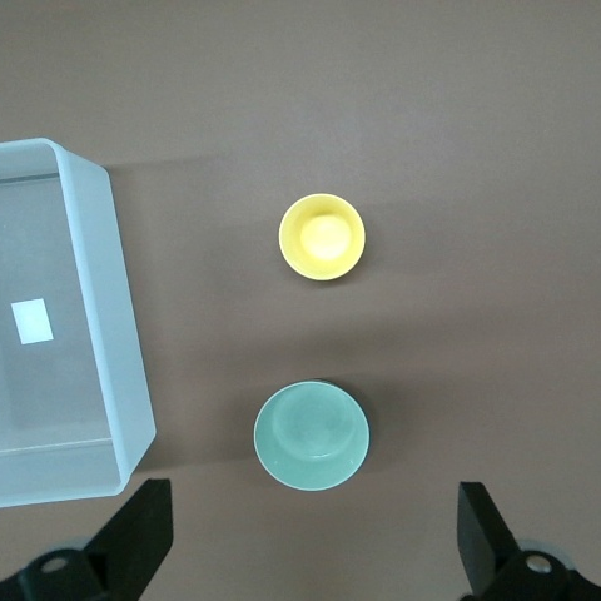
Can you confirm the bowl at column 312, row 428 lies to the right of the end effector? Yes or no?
no
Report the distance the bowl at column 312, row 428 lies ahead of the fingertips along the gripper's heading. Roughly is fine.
38 cm
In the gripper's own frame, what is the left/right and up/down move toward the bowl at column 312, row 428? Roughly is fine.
left: 3 cm, then down: 11 cm
